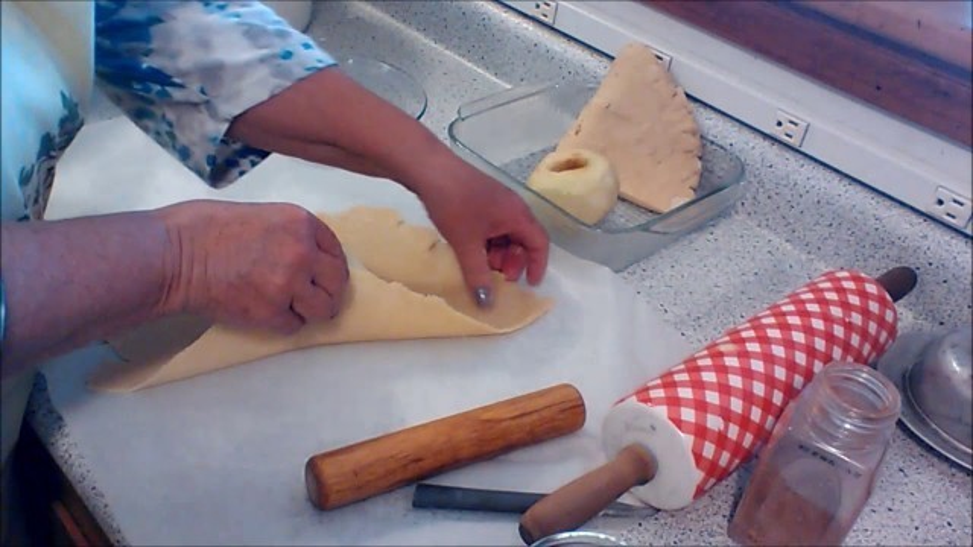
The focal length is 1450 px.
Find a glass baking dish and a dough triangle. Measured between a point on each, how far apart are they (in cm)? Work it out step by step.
Glass baking dish: pixel (537, 135), depth ~ 124.7 cm
Dough triangle: pixel (642, 131), depth ~ 119.4 cm
Difference across the image ~ 8.5 cm
Depth difference = 124.7 - 119.4 = 5.3 cm
Distance = sqrt(difference across the image**2 + depth difference**2) = sqrt(8.5**2 + 5.3**2) = 10.0 cm
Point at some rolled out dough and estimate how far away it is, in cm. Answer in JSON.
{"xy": [368, 312], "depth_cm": 101.9}
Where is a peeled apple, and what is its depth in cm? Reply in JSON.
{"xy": [576, 183], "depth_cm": 112.8}
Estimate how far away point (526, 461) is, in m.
0.96
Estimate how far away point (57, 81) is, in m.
0.93
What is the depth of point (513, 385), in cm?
101.6
